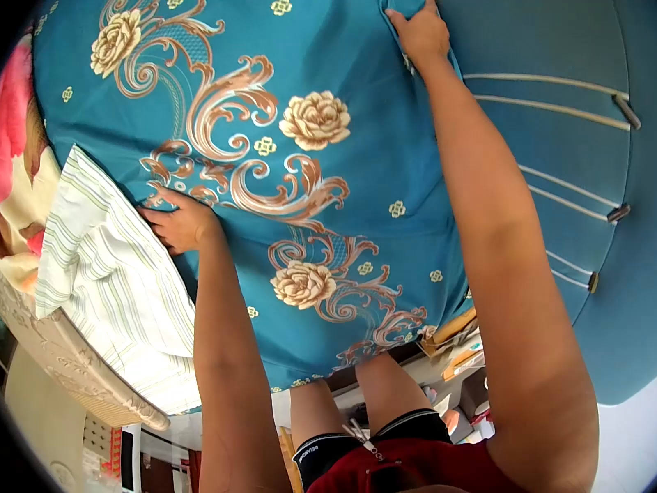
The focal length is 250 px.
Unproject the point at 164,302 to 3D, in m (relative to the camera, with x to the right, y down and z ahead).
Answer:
(-0.302, 0.105, 0.385)

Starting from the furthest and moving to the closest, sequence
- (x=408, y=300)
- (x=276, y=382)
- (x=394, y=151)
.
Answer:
(x=276, y=382) > (x=408, y=300) > (x=394, y=151)

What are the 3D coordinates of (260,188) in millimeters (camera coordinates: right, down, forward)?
(-102, -84, 358)

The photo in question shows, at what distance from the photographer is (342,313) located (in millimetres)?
519

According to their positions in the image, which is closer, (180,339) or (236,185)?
(236,185)

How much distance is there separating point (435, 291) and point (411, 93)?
0.417 metres

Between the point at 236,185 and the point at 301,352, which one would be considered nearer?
the point at 236,185

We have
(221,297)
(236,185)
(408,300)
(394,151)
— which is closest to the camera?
(221,297)

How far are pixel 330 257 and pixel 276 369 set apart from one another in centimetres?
35.4

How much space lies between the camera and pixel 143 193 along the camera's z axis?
32.8 centimetres

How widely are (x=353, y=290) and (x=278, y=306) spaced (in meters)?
0.154

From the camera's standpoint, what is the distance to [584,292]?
237mm

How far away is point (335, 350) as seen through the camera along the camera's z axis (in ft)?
1.915

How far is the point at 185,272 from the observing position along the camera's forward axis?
416mm

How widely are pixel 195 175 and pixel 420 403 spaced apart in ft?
2.211

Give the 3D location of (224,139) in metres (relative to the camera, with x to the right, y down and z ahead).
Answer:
(-0.155, -0.152, 0.322)

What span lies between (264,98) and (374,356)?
0.633m

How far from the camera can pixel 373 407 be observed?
1.802ft

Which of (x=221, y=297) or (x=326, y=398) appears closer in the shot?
(x=221, y=297)

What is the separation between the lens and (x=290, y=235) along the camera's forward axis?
41.7cm

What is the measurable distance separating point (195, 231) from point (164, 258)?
3.26 inches

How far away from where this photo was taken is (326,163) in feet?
1.229

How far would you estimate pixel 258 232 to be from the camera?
41.2 centimetres
